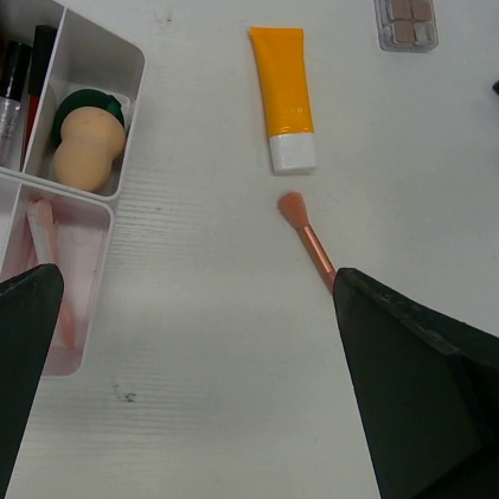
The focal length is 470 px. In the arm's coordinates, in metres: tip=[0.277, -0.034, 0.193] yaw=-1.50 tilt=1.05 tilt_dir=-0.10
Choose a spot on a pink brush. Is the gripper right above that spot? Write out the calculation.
Pink brush: pixel (38, 211)
Where the gripper would land: (133, 282)
Error right in the image ≈ -0.060 m
Error up in the image ≈ 0.036 m
Image right, in the arm's axes = (cos(yaw), sin(yaw)) = (cos(-1.50), sin(-1.50)) = (0.071, -0.997)
Image up, in the arm's axes = (-sin(yaw), cos(yaw)) = (0.997, 0.071)
Move = error right × image right + error up × image up = -0.060 × (0.071, -0.997) + 0.036 × (0.997, 0.071) = (0.032, 0.062) m
Goal = tip + move = (0.277, -0.034) + (0.032, 0.062) = (0.309, 0.028) m
Length of the move = √(0.032² + 0.062²) = 0.070 m
Lined up (within 0.02 m)? 0.070 ≥ 0.02, so no
